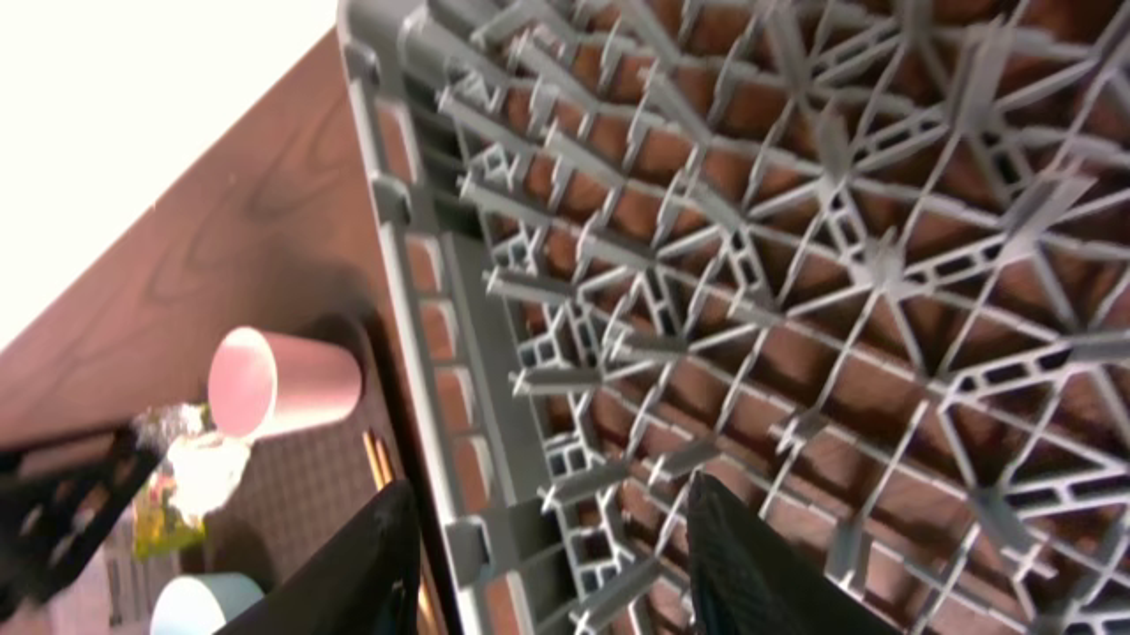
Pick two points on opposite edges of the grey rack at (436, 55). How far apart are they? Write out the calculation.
Real size ≈ 30.9 cm
Edges: (396, 316), (1109, 316)
Apparent size = 1109 − 396 = 713 px
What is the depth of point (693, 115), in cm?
28.1
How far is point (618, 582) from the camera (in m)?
0.28
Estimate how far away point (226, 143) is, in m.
0.57
